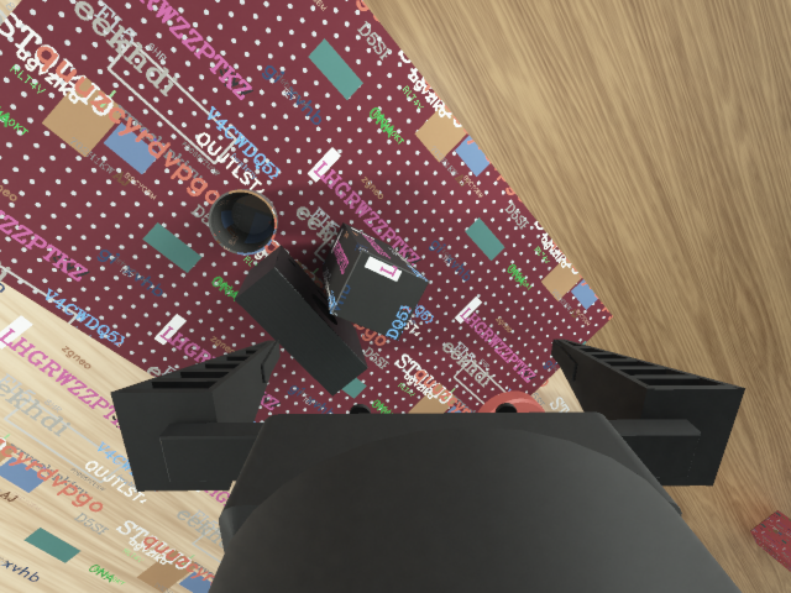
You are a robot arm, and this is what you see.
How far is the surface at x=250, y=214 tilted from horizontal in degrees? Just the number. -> 0
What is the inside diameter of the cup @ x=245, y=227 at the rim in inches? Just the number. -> 1.8
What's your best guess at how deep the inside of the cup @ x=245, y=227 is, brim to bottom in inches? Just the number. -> 2.2
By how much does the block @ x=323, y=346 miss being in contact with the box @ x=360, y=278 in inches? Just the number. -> 0.6
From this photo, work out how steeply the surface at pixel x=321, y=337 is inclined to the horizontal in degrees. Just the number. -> 0
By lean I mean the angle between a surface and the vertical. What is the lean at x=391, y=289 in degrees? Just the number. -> 90
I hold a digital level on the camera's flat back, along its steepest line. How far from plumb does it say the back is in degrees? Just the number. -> 68
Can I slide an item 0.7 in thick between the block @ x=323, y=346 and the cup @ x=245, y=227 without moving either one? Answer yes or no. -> No.
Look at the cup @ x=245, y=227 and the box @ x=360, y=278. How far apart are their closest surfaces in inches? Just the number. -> 2.0
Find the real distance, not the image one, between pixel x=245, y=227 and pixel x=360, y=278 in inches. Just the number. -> 6.1
